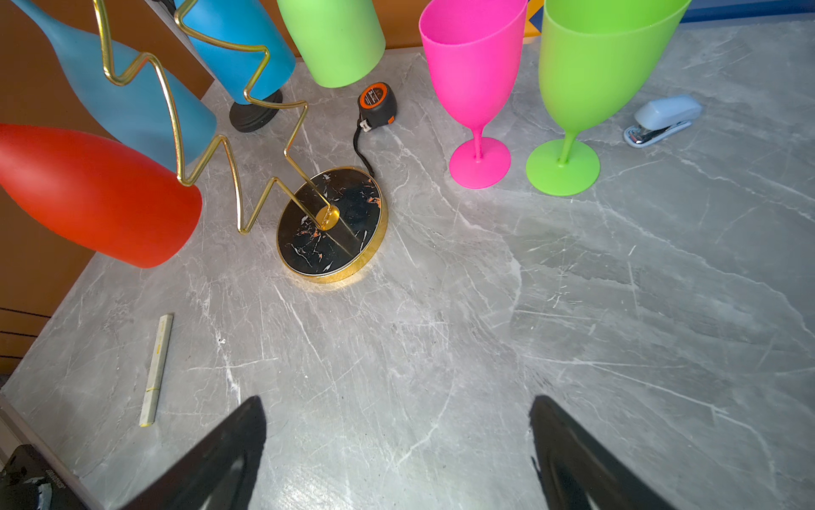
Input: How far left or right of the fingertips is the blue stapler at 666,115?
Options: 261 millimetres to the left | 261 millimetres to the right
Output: 261 millimetres to the right
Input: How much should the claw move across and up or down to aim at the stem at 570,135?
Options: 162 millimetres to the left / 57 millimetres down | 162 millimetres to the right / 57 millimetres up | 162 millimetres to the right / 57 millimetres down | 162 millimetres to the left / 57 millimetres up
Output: 162 millimetres to the right / 57 millimetres up
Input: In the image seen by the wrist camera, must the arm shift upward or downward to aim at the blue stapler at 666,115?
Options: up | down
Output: up
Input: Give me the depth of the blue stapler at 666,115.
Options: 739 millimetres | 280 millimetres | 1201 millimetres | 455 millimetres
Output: 280 millimetres
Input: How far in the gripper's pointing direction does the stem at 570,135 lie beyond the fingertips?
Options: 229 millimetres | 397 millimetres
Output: 229 millimetres
